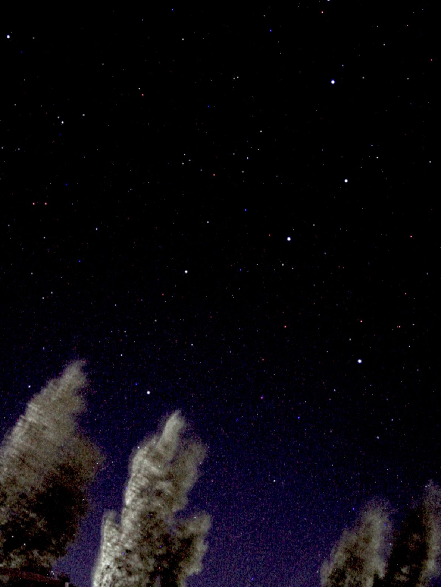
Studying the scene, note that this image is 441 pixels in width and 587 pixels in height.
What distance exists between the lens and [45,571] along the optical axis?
13.8 m

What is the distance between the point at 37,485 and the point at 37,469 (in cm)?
57

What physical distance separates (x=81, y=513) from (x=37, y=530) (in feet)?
4.91

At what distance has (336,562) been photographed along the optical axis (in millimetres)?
15792

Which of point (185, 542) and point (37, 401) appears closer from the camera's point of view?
point (185, 542)

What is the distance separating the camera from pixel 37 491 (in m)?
14.9

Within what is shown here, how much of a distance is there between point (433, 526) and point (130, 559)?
11747 millimetres

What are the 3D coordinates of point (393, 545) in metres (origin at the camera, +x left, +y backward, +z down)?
(-6.79, -15.82, 9.98)

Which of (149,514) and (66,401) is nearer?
(149,514)

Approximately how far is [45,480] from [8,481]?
122 centimetres

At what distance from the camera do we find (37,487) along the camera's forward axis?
590 inches

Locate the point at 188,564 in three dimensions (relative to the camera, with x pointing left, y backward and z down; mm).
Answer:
(1088, -13839, 9221)

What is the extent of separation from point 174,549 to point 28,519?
5125mm

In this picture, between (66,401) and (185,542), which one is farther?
(66,401)

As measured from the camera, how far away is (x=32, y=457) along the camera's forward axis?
15.5 meters

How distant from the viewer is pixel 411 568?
1513cm

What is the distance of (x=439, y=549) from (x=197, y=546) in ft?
31.3

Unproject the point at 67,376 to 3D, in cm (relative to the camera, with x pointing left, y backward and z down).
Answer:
(624, -1753, 352)

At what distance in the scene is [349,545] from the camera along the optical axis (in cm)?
1624

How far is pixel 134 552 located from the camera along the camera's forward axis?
537 inches

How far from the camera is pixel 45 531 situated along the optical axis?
569 inches
